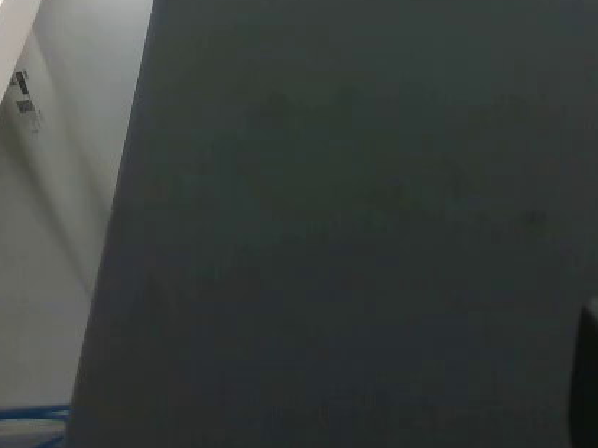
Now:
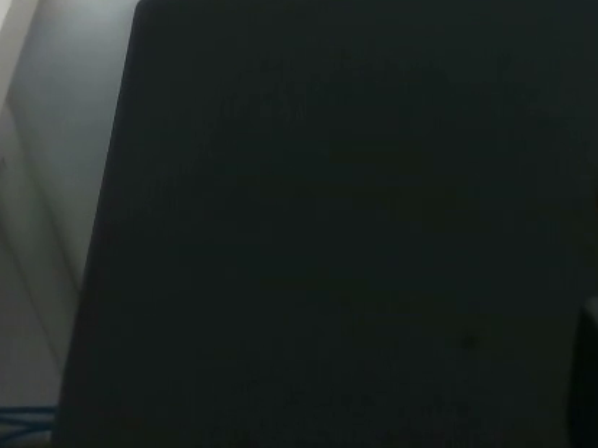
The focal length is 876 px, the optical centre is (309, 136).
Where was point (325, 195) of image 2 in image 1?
[368, 91]
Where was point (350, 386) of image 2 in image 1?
[404, 263]
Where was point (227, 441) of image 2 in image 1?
[271, 320]
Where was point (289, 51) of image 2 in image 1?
out of view
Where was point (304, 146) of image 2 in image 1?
[343, 49]
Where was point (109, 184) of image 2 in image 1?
[139, 94]
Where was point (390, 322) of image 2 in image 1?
[445, 201]
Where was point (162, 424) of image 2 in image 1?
[201, 307]
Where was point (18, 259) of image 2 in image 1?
[62, 234]
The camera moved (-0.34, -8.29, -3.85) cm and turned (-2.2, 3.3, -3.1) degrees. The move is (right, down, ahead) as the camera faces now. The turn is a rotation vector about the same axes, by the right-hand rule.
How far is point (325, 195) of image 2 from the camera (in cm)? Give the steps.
Match in image 1: (368, 91)
Lens distortion: small
Corrected for the turn = (368, 91) rotated by (2.2, -3.3, 3.1) degrees = (321, 59)
Shift in y = 59 - 195 = -136 px
Pixels from centre = 59 - 136 = -77 px
Depth = (focal length · move down - pixels from centre · move ahead) / shift = (876 · (-8.29) - (-77) · (-3.85)) / (-136) = (-7262.04 - 296.45) / (-136) = -7558.49 / (-136) = 55.6 cm
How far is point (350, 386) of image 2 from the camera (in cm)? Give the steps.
Match in image 1: (404, 263)
Lens distortion: small
Corrected for the turn = (404, 263) rotated by (2.2, -3.3, 3.1) degrees = (347, 232)
Shift in y = 232 - 386 = -154 px
Pixels from centre = 232 - 136 = 96 px
Depth = (focal length · move down - pixels from centre · move ahead) / shift = (876 · (-8.29) - 96 · (-3.85)) / (-154) = (-7262.04 - (-369.6)) / (-154) = -6892.44 / (-154) = 44.8 cm
